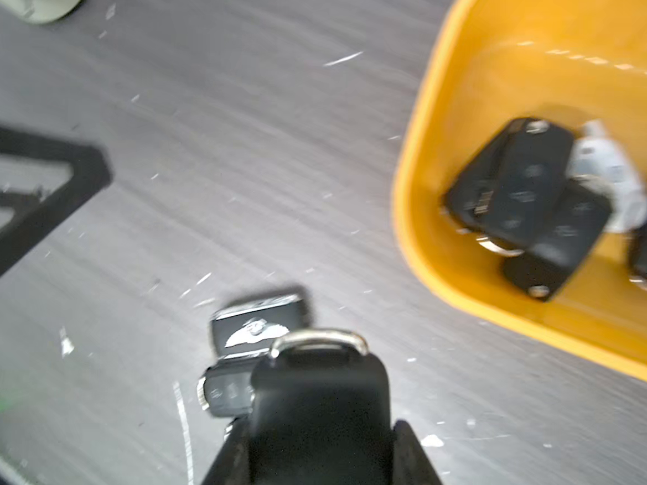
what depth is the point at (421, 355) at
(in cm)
Roughly 24 cm.
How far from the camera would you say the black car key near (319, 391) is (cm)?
The depth is 8 cm.
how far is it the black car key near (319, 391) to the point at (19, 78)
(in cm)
It's about 37 cm.
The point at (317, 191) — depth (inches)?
I'd say 10 in.
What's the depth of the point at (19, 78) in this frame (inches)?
Roughly 12 in.
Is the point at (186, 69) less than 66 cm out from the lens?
yes
